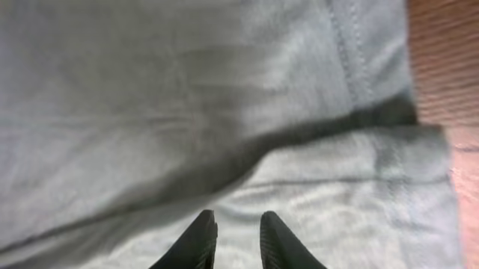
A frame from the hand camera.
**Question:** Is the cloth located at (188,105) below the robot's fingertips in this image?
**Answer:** no

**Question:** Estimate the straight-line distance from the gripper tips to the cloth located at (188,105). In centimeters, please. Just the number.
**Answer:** 5.5

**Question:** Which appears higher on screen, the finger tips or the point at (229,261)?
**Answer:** the finger tips

